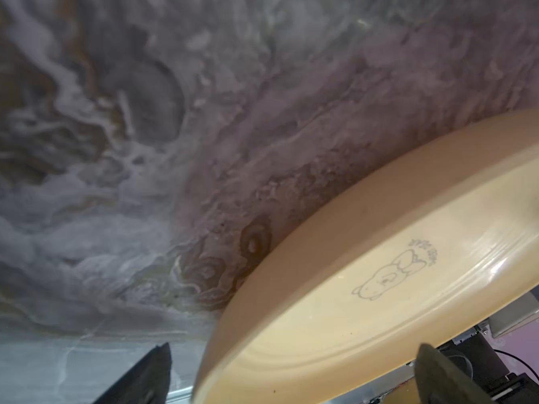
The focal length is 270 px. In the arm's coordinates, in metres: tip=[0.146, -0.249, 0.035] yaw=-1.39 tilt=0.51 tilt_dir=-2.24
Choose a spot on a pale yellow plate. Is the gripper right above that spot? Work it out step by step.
Pale yellow plate: pixel (446, 274)
Spot straight below the gripper: (268, 291)
Offset right in the picture ≈ 0.105 m
Offset up in the picture ≈ -0.038 m (as if seen from straight overhead; perspective puts the point's pixel above the landing spot)
Picture right, in the arm's axes = (cos(yaw), sin(yaw)) = (cos(-1.39), sin(-1.39)) = (0.180, -0.984)
Picture up, in the arm's axes = (-sin(yaw), cos(yaw)) = (0.984, 0.180)
Move = offset right · picture right + offset up · picture up = 0.105 · (0.180, -0.984) + (-0.038) · (0.984, 0.180) = (-0.018, -0.110) m
Goal = tip + move = (0.146, -0.249) + (-0.018, -0.110) = (0.128, -0.359) m
Distance to move = √((-0.018)² + (-0.110)²) = 0.111 m
Lined up (within 0.02 m)? 0.111 ≥ 0.02, so no
